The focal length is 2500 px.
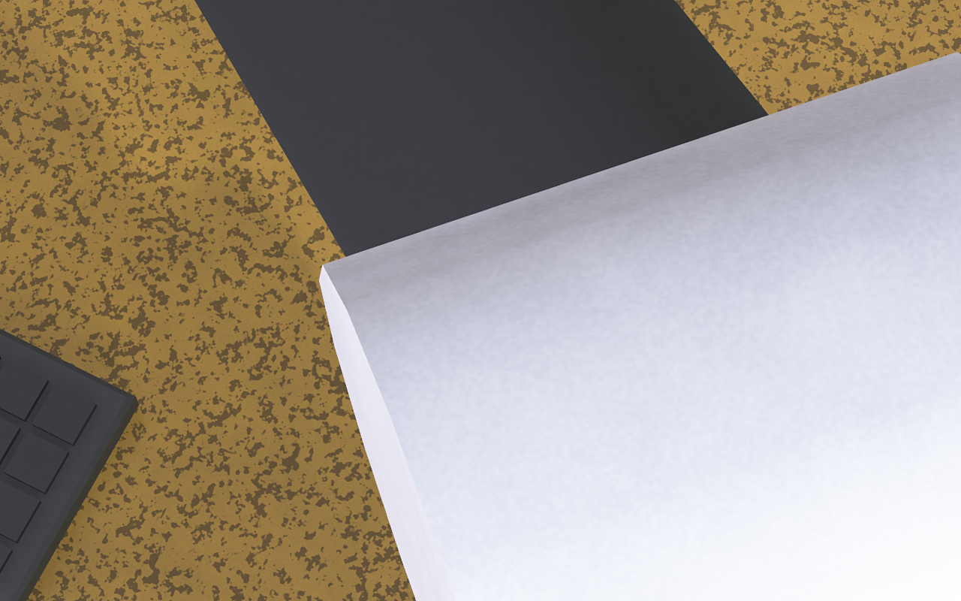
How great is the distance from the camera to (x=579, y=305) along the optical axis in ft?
0.893

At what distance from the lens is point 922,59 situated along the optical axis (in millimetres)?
917

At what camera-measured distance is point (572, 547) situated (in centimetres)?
26.2

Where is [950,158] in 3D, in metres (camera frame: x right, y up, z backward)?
(0.053, 0.016, -0.279)

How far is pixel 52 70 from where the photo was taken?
912 millimetres

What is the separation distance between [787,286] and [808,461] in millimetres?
19

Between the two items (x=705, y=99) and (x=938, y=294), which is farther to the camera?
(x=705, y=99)

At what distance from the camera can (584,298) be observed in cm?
27.3

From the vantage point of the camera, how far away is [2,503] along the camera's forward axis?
2.766 ft

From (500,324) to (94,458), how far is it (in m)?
0.598

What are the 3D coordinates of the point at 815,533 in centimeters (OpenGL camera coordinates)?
(3.6, -2.5, -26.7)

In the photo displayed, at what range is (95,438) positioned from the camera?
2.801 ft

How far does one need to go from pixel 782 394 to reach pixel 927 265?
22mm

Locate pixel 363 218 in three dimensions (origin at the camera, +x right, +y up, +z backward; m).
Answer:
(-0.015, 0.011, -0.323)

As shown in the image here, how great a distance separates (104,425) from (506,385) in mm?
604

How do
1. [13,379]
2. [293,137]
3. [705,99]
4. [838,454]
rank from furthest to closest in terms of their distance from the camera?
1. [13,379]
2. [293,137]
3. [705,99]
4. [838,454]

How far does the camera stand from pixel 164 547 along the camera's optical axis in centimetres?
85.6

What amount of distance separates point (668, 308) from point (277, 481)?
60.4 cm

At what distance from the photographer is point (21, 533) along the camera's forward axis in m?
0.841

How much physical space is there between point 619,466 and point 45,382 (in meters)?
0.615

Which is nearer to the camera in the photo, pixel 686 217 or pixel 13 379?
pixel 686 217

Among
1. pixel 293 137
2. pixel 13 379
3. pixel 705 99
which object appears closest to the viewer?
pixel 705 99
